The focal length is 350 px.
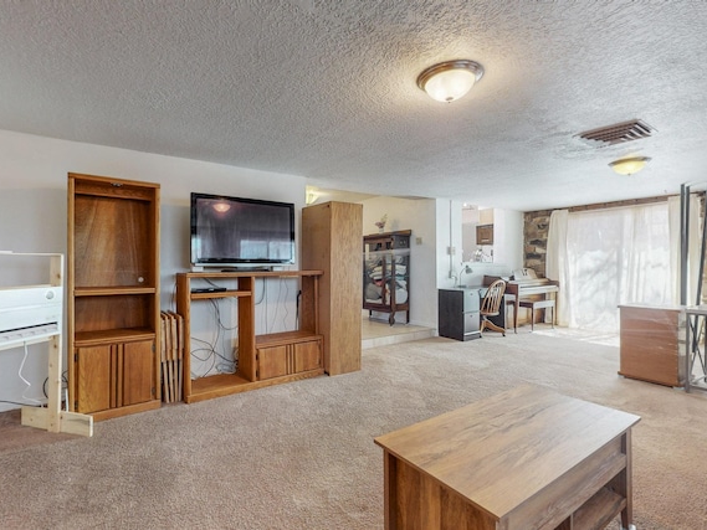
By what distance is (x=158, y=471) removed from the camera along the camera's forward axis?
1918 mm

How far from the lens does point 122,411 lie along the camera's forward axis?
8.52 feet

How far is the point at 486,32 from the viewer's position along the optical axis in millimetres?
1515

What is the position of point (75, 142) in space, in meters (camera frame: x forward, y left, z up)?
(2.83, 2.29, 1.01)

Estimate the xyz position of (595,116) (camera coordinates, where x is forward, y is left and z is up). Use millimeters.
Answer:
(2392, -1646, 1015)

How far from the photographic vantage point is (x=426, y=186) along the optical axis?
4.65 metres

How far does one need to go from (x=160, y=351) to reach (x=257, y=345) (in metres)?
0.80

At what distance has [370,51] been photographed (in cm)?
165

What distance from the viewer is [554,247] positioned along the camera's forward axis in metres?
6.46

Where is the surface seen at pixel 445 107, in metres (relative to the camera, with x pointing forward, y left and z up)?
(2.26, -0.59, 1.02)

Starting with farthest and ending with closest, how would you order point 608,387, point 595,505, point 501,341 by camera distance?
point 501,341 > point 608,387 > point 595,505

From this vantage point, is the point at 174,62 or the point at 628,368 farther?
the point at 628,368

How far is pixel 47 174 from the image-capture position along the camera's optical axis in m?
2.75

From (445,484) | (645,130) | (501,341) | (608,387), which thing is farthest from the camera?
(501,341)

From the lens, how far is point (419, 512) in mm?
1262

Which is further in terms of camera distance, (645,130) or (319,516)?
(645,130)

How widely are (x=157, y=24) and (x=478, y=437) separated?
218 cm

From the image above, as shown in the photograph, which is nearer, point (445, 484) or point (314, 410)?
point (445, 484)

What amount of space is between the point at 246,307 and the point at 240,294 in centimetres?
19

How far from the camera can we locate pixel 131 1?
1328mm

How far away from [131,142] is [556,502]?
3.54 meters

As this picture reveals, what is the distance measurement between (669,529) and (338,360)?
2562mm

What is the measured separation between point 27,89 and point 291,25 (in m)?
1.69
